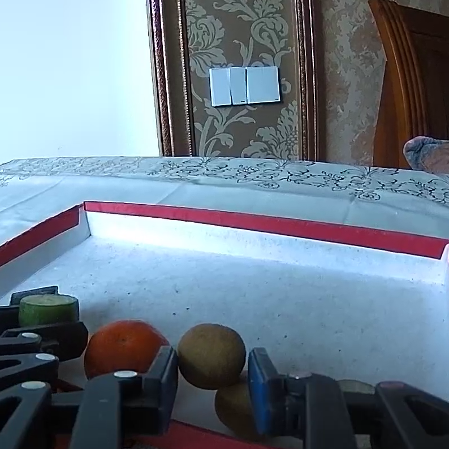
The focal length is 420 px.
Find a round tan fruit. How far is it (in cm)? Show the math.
Position in the image: (211, 350)
Edges: (211, 323), (211, 389)
Span in pixels = 389 - 323 = 66 px
True span ~ 2.3 cm
Distance = focal length * true span / span in pixels = 420 * 2.3 / 66 = 14.6 cm
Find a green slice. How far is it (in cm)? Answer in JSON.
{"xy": [38, 310], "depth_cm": 19.5}
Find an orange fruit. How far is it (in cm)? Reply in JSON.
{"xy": [129, 343], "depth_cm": 18.7}
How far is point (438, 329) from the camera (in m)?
0.22
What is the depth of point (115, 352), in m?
0.18
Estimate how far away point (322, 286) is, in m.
0.28
